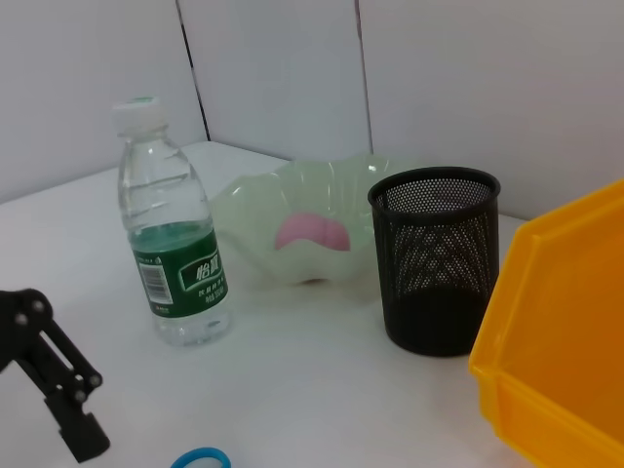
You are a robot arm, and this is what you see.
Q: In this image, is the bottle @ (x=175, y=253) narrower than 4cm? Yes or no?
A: no
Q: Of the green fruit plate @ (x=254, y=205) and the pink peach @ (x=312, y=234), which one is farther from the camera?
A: the green fruit plate
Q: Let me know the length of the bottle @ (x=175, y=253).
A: around 17.7cm
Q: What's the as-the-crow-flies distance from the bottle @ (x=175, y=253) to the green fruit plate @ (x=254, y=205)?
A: around 18.9cm
